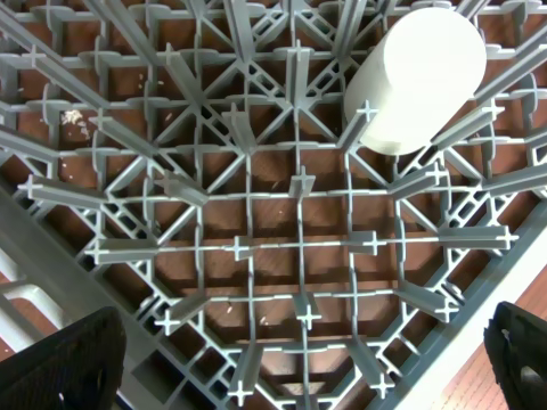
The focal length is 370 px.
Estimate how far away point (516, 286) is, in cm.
26.7
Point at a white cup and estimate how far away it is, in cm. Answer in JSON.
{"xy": [417, 79], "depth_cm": 19.5}
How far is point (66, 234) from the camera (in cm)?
28.3
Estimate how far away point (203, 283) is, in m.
0.281
